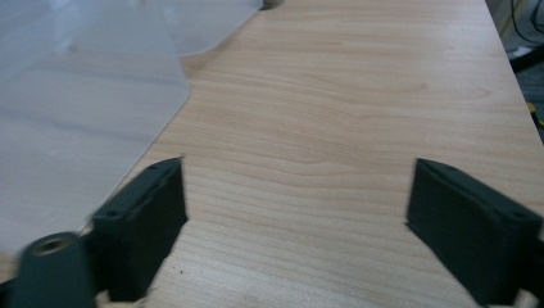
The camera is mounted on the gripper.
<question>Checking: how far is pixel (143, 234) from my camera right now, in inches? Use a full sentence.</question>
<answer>From where the picture was taken, pixel (143, 234) is about 2.7 in away.</answer>
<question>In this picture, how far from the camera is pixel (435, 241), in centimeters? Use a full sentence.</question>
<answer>The depth of pixel (435, 241) is 8.2 cm.</answer>
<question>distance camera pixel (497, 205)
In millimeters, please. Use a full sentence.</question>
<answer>Seen from the camera, pixel (497, 205) lies at a depth of 65 mm.</answer>
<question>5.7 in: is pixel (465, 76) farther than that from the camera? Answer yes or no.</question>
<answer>yes</answer>
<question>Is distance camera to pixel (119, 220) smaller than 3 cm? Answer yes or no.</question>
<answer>no</answer>
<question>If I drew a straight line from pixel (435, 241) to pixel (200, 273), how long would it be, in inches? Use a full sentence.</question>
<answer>From pixel (435, 241) to pixel (200, 273) it is 4.2 in.</answer>
